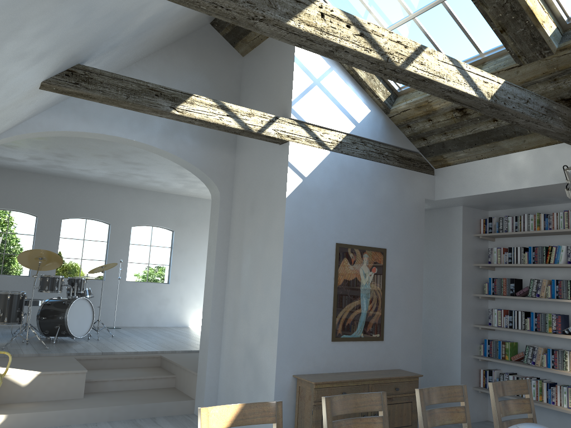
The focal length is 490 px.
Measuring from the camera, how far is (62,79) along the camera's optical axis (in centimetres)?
404

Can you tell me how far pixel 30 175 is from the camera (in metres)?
9.64

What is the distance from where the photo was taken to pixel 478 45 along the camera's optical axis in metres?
4.89

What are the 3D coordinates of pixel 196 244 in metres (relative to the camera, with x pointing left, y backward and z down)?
(2.04, -11.34, 0.71)

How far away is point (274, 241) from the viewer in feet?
17.0

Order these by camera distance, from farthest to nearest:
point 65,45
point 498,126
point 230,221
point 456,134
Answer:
point 230,221 > point 456,134 > point 498,126 > point 65,45

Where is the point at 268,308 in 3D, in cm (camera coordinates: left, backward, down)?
(18, -511, 98)

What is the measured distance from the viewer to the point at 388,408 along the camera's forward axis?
513cm

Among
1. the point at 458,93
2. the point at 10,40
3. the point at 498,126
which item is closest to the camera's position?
the point at 10,40

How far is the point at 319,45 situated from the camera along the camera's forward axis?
308 cm

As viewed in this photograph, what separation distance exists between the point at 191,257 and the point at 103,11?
8380 millimetres

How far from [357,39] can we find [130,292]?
868cm

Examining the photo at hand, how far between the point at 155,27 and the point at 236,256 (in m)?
2.66

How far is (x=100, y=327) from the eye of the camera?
9938 mm

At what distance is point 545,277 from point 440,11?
344 cm

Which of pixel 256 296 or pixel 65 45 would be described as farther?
pixel 256 296

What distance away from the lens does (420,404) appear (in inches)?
123

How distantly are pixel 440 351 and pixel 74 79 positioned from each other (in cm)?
541

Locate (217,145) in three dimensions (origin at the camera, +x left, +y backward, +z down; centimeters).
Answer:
(85, -612, -85)

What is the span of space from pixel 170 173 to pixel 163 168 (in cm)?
39

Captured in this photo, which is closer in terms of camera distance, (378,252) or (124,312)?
(378,252)

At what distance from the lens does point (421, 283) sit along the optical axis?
603cm
